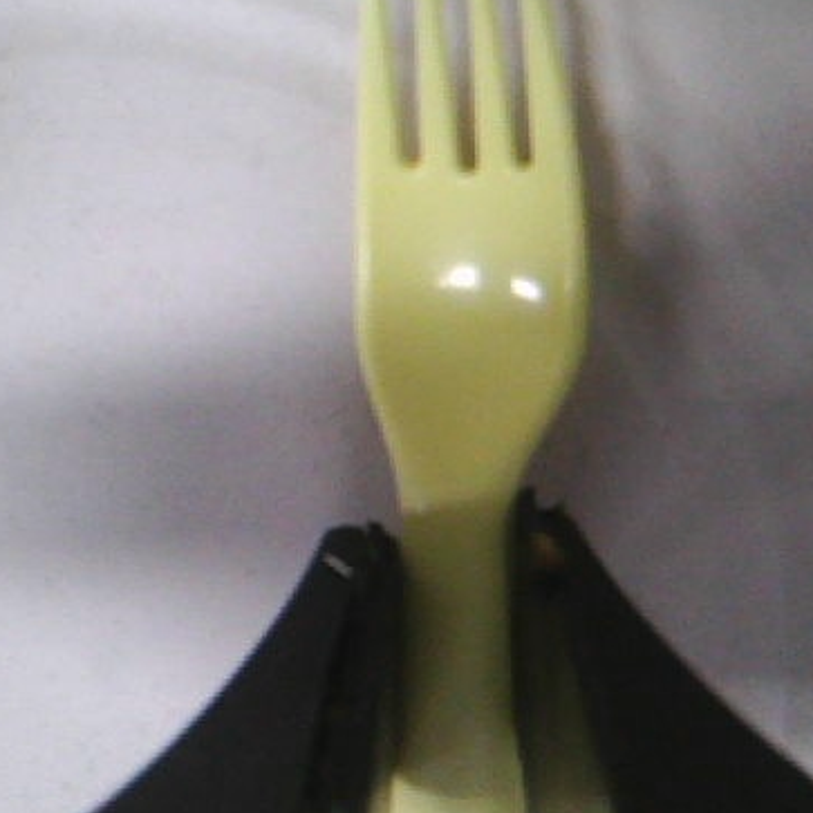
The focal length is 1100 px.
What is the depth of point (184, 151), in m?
0.13
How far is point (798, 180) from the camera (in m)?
0.12
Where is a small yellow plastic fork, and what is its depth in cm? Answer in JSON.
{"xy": [471, 310], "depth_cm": 11.1}
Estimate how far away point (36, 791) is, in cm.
14.4
